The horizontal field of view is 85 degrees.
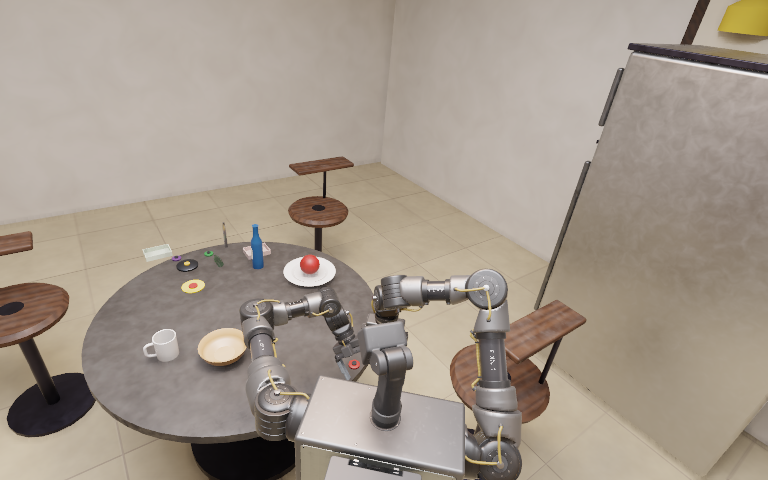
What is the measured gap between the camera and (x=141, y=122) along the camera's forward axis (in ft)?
13.051

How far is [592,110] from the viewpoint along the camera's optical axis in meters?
3.333

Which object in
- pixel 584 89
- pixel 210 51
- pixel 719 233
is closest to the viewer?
pixel 719 233

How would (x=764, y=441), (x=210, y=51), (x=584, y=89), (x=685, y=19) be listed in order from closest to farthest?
(x=764, y=441) → (x=685, y=19) → (x=584, y=89) → (x=210, y=51)

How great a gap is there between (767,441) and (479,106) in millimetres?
3331

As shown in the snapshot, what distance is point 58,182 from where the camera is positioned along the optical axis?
12.518 ft

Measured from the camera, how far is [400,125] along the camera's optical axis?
17.457ft

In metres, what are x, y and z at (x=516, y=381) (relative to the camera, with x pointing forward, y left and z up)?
(1.845, -0.579, -0.619)

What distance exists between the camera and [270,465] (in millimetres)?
2055

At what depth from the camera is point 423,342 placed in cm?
294.2

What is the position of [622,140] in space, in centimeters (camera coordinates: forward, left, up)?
(216.5, -122.4, 51.1)

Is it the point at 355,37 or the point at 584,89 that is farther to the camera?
the point at 355,37

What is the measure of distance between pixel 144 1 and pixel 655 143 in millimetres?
3991

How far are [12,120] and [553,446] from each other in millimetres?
4626

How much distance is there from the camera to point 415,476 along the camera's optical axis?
0.813 m

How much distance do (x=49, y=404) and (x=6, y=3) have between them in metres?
2.936

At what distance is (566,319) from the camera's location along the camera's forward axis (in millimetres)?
1752

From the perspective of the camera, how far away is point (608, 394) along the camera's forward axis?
2.580 metres

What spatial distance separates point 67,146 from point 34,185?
44.8 cm

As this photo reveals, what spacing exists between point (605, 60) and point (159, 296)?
11.037 ft

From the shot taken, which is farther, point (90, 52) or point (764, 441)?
point (90, 52)

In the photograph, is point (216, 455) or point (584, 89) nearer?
point (216, 455)

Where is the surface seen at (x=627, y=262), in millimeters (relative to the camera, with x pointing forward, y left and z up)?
(2293, -1324, -122)
